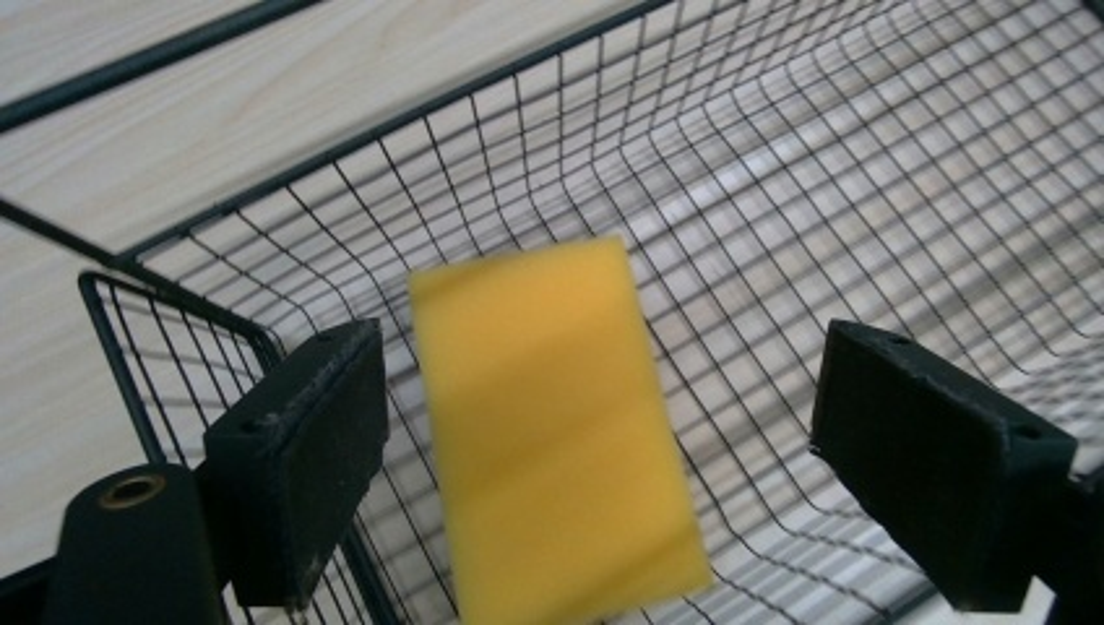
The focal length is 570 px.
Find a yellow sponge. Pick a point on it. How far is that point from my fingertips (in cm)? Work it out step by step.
Where the fingertips would meet: at (600, 350), depth: about 11.4 cm
Yellow sponge: at (574, 532), depth: about 15.5 cm
Ahead = object depth - fingertip depth = 15.5 - 11.4 = 4.1 cm
Right of the fingertips: about -0.4 cm
Down from the fingertips: about 5.3 cm
Straight-line distance = sqrt(ahead^2 + right^2 + down^2) = sqrt(4.1^2 + (-0.4)^2 + 5.3^2) = 6.7 cm
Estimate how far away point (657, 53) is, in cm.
23.3
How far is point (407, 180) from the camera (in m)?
0.221
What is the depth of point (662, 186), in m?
0.218
